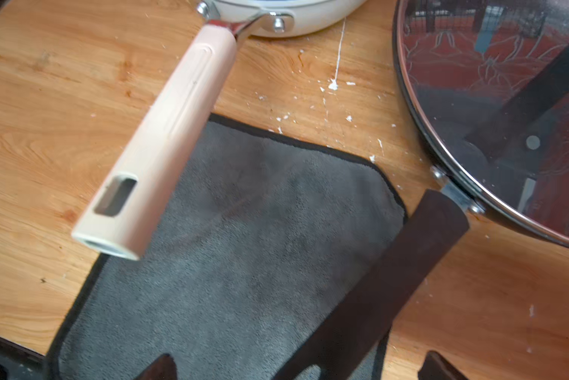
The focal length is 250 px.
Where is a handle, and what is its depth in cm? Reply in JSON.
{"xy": [115, 226], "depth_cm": 12.9}
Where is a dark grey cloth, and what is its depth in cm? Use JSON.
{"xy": [282, 218], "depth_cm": 26.3}
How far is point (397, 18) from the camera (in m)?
0.20
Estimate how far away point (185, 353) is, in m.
0.23
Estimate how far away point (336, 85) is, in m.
0.30
